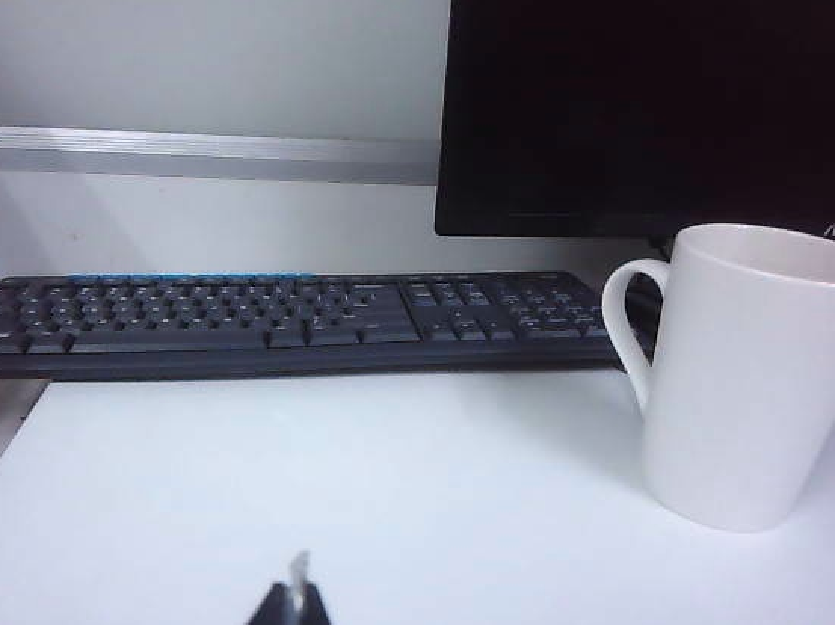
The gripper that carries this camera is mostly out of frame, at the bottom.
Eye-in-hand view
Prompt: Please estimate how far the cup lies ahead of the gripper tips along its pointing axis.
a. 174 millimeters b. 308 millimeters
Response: a

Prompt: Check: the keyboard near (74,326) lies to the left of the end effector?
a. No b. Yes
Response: b

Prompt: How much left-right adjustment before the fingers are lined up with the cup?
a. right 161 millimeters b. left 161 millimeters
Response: a

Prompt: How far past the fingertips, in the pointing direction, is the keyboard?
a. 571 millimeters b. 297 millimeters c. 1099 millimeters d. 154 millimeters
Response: b

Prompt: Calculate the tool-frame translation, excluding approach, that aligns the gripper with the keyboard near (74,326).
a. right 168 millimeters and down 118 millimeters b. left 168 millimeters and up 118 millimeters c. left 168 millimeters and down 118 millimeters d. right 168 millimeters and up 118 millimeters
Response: c

